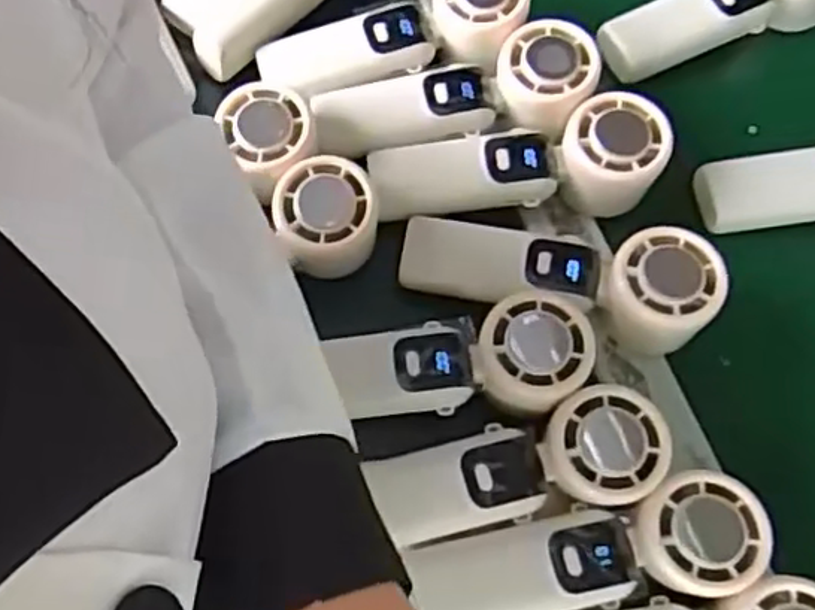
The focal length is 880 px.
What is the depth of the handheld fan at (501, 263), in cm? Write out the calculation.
Opposite edges: (398, 281), (727, 294)
Actual size ≈ 18.4 cm
Size in the image = sqrt((727 - 398)^2 + (294 - 281)^2) = 329 px
Depth = focal length * actual size / size in the image = 880 * 18.4 / 329 = 49.2 cm
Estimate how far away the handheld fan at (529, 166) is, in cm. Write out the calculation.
Opposite edges: (379, 214), (674, 139)
Actual size ≈ 17.9 cm
Size in the image = sqrt((674 - 379)^2 + (214 - 139)^2) = 304 px
Depth = focal length * actual size / size in the image = 880 * 17.9 / 304 = 51.8 cm
